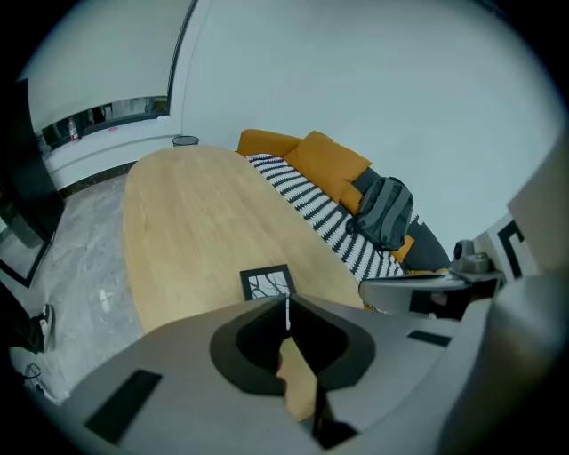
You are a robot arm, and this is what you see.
| line length the point at (204, 246) to the point at (236, 110) (millimetres) | 1478 |
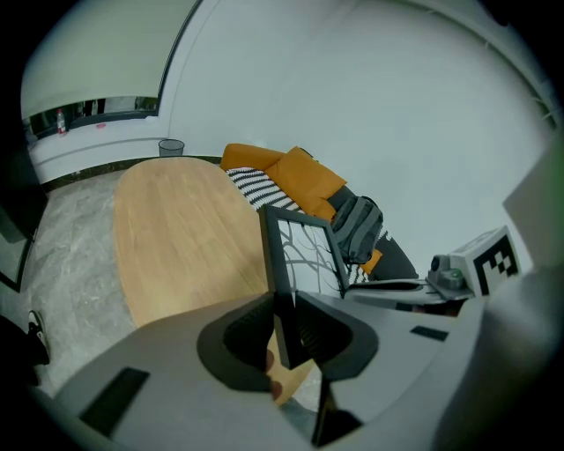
| line length the point at (397, 267) to the point at (396, 267) (millimetres) | 15 |
